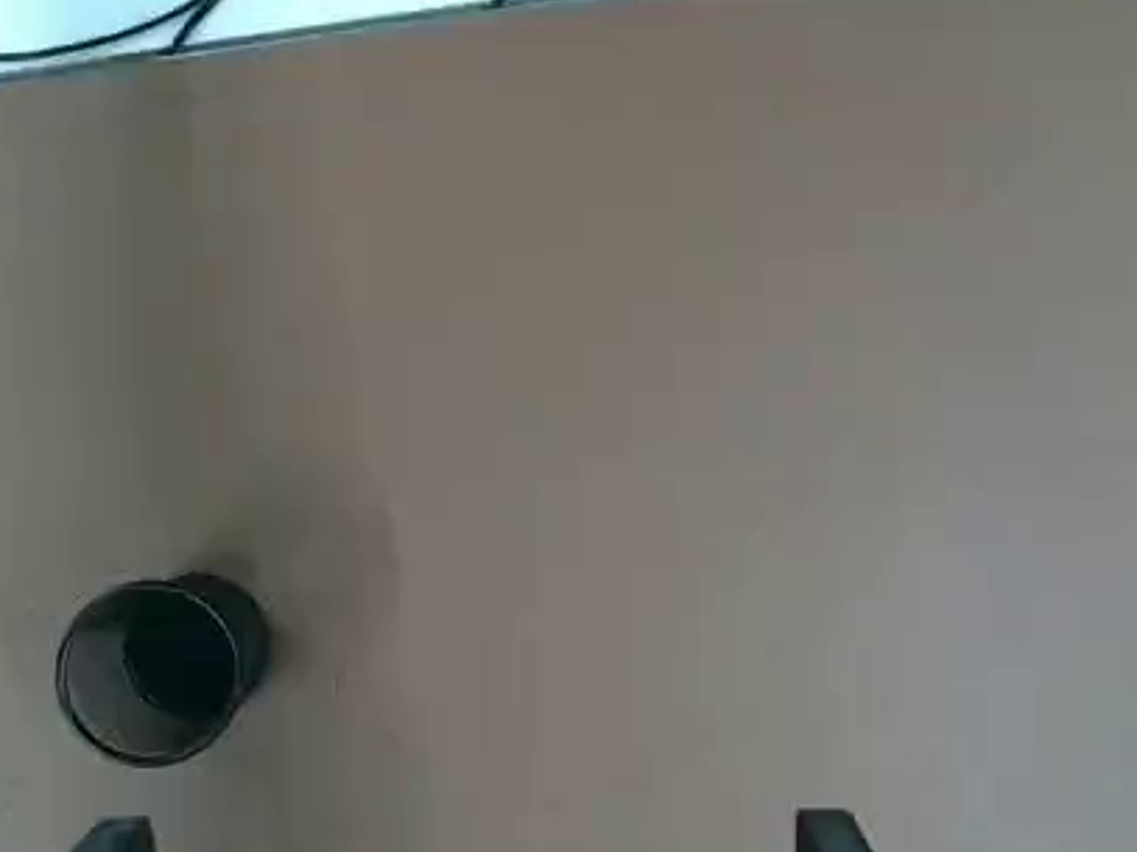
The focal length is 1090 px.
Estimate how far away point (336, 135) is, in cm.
64.0
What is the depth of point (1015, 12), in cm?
66.8
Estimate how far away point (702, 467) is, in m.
0.64
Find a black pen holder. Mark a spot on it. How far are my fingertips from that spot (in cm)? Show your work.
Where the fingertips would meet: pixel (486, 819), depth ≈ 15.6 cm
Black pen holder: pixel (160, 666), depth ≈ 61.1 cm
Ahead = object depth - fingertip depth = 61.1 - 15.6 = 45.5 cm
Right of the fingertips ≈ -20.9 cm
Down from the fingertips ≈ 7.3 cm
Total distance = √(ahead² + right² + down²) = √(45.5² + (-20.9)² + 7.3²) = 50.6 cm
